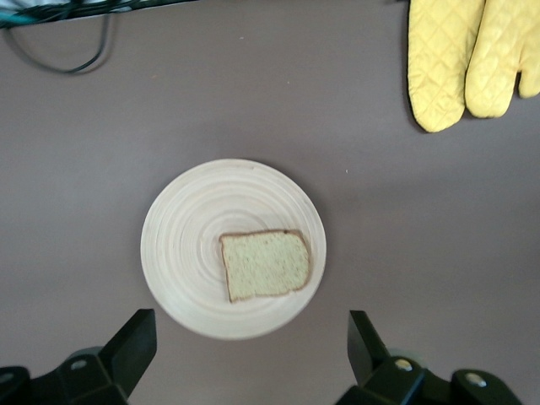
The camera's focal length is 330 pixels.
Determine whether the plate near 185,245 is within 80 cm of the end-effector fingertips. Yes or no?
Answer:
yes
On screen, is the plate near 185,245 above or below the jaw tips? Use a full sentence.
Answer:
The plate near 185,245 appears above the jaw tips in the frame.
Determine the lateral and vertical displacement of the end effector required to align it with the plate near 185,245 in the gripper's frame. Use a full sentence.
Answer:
The alignment correction needed for the plate near 185,245 in the gripper's own frame is 14.0 cm to the left and 4.0 cm down.
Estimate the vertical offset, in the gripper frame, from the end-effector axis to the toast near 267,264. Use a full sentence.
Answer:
The gripper's vertical error to the toast near 267,264, expressed in its own frame, is 7.0 cm down.
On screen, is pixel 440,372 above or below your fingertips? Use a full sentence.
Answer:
Pixel 440,372 appears below the fingertips in the picture.
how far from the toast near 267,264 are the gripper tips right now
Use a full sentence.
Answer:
The straight-line distance between the gripper tips and the toast near 267,264 is 38.8 cm.
